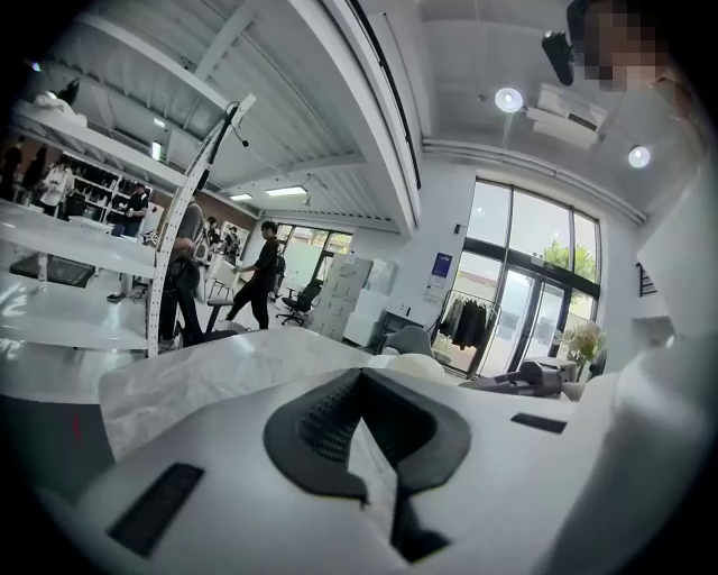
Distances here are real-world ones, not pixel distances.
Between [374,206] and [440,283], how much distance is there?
195.4cm

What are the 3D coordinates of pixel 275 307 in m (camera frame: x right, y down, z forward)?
(-2.071, 0.513, 4.000)

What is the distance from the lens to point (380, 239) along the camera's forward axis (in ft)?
11.707

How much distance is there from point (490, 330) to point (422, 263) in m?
1.885

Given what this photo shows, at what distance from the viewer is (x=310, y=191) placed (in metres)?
3.239

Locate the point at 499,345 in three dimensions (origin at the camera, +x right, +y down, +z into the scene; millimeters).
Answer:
(2735, 1133, 2621)

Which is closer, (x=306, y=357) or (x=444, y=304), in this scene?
(x=306, y=357)

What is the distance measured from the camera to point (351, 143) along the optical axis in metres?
1.710

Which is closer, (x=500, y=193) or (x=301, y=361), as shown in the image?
(x=301, y=361)

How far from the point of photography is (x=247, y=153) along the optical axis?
218.5 centimetres

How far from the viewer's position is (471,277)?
2.982 metres

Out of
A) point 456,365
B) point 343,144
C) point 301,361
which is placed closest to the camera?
point 301,361

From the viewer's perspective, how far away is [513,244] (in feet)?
8.870

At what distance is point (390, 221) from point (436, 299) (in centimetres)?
186.4

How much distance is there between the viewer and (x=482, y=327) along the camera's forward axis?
2.402m

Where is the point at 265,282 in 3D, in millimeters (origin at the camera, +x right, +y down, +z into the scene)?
(-1182, -55, 2010)

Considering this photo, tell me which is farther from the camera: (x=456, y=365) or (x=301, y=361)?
(x=456, y=365)

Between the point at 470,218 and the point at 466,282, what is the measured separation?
54.90 inches

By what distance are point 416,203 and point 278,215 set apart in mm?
4044

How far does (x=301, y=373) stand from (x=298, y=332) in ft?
0.895

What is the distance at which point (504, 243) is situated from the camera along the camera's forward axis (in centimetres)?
277.9

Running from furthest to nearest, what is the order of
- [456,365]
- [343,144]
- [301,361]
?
[456,365] > [343,144] > [301,361]

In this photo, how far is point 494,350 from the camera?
8.685 feet
